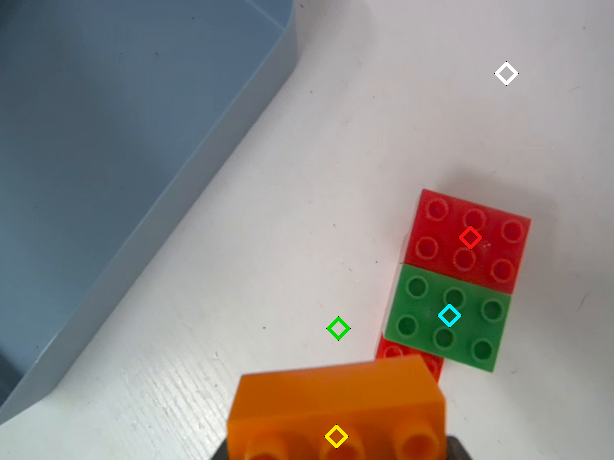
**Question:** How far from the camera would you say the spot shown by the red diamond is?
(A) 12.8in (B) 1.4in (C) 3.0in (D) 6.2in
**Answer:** D

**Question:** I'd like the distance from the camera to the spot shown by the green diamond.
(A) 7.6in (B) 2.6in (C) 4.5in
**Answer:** A

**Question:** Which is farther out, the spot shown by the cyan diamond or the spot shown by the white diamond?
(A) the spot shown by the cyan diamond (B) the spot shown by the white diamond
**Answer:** B

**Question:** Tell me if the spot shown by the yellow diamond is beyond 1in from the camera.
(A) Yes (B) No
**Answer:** A

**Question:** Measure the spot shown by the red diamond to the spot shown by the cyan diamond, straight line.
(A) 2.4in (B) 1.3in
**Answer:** B

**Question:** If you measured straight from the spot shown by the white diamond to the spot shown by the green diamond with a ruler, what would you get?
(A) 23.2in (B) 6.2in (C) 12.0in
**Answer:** B

